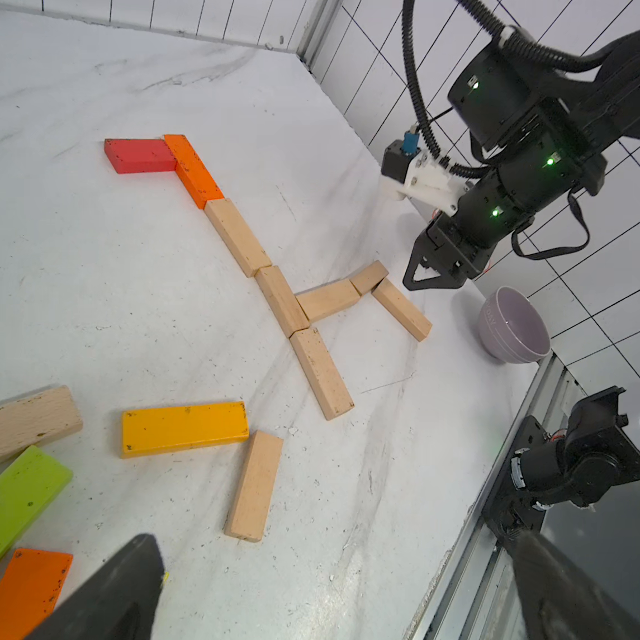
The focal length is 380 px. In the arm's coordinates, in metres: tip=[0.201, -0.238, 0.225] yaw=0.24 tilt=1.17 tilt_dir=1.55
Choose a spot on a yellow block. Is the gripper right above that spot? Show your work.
Yellow block: at (162, 429)
Going straight down, the gripper lands at: (159, 600)
Gap right in the picture ~ -0.024 m
Gap up in the picture ~ 0.095 m
Picture right, in the arm's axes = (cos(yaw), sin(yaw)) = (cos(0.24), sin(0.24)) = (0.971, 0.238)
Picture up, in the arm's axes = (-sin(yaw), cos(yaw)) = (-0.238, 0.971)
Move = gap right * picture right + gap up * picture up = -0.024 * (0.971, 0.238) + 0.095 * (-0.238, 0.971) = (-0.046, 0.087) m
New position = tip + move = (0.201, -0.238) + (-0.046, 0.087) = (0.155, -0.151) m
Distance to move = sqrt((-0.046)**2 + 0.087**2) = 0.098 m
Lined up (within 0.02 m)? 0.098 >= 0.02, so no
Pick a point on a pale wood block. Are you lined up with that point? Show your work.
Pale wood block: at (249, 513)
Going straight down, the gripper lands at: (159, 600)
Gap right in the picture ~ 0.048 m
Gap up in the picture ~ 0.051 m
Picture right, in the arm's axes = (cos(yaw), sin(yaw)) = (cos(0.24), sin(0.24)) = (0.971, 0.238)
Picture up, in the arm's axes = (-sin(yaw), cos(yaw)) = (-0.238, 0.971)
Move = gap right * picture right + gap up * picture up = 0.048 * (0.971, 0.238) + 0.051 * (-0.238, 0.971) = (0.034, 0.061) m
New position = tip + move = (0.201, -0.238) + (0.034, 0.061) = (0.235, -0.177) m
Distance to move = sqrt(0.034**2 + 0.061**2) = 0.070 m
Lined up (within 0.02 m)? 0.070 >= 0.02, so no
